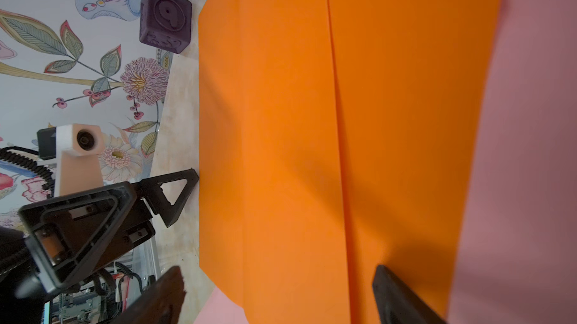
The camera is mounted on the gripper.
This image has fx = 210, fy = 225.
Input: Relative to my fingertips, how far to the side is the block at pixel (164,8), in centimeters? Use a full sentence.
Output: The left-right offset of the block at pixel (164,8) with respect to the end effector is 15.1 cm to the left.
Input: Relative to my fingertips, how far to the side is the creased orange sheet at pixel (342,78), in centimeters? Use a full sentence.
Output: The left-right offset of the creased orange sheet at pixel (342,78) with respect to the end effector is 3.2 cm to the right.
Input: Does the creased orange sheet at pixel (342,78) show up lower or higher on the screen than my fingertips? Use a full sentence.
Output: The creased orange sheet at pixel (342,78) is higher in the frame.
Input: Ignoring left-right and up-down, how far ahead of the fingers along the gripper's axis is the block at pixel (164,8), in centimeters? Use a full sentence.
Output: To be level with the block at pixel (164,8), the gripper must still advance 27.0 cm.
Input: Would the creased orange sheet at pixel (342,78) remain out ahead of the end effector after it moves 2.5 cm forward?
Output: yes
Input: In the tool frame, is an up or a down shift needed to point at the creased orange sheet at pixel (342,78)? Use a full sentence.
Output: In the end effector's frame, the vertical direction toward the creased orange sheet at pixel (342,78) is up.
